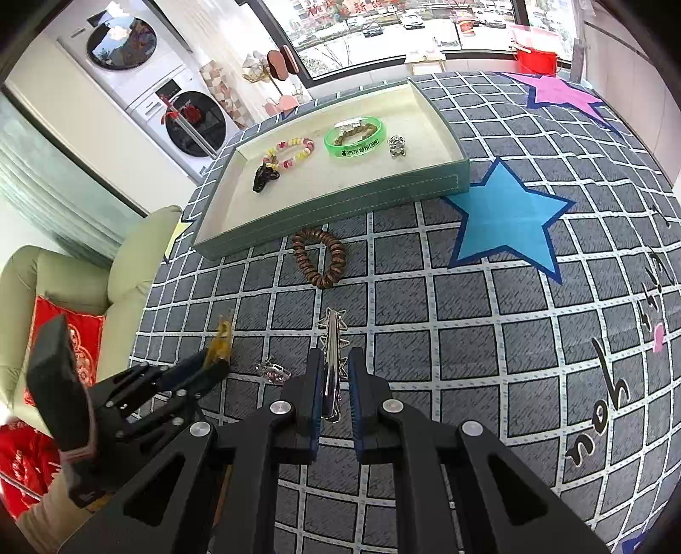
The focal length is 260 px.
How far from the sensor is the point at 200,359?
19.8 cm

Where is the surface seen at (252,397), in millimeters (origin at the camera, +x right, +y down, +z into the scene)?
(-64, 85, 190)

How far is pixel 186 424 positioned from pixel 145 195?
3.419 feet

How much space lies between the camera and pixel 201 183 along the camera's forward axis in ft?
1.369

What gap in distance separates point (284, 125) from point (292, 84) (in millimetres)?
1699

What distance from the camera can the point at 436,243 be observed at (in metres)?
0.184

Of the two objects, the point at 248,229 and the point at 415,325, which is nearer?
the point at 415,325

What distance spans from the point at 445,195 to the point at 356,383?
0.178 metres

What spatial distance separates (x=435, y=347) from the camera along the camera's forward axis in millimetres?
155

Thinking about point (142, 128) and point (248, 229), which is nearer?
point (248, 229)

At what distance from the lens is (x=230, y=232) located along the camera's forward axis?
9.43 inches

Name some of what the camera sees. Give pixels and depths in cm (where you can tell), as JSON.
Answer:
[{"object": "brown bead bracelet", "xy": [320, 263]}, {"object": "pastel bead bracelet", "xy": [293, 154]}, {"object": "green bangle", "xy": [354, 141]}, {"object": "green tray", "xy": [331, 203], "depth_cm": 21.0}, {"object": "silver star hairpin", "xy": [335, 341], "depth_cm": 12.6}, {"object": "black clip", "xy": [263, 177], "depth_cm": 29.6}]

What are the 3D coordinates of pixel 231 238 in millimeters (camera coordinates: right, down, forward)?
(-104, -53, 249)

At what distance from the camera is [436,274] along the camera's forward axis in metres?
0.175

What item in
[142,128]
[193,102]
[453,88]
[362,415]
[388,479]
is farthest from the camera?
[193,102]

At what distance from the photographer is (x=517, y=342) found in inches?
5.20

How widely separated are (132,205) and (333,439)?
1.061 metres

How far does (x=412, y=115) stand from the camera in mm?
266
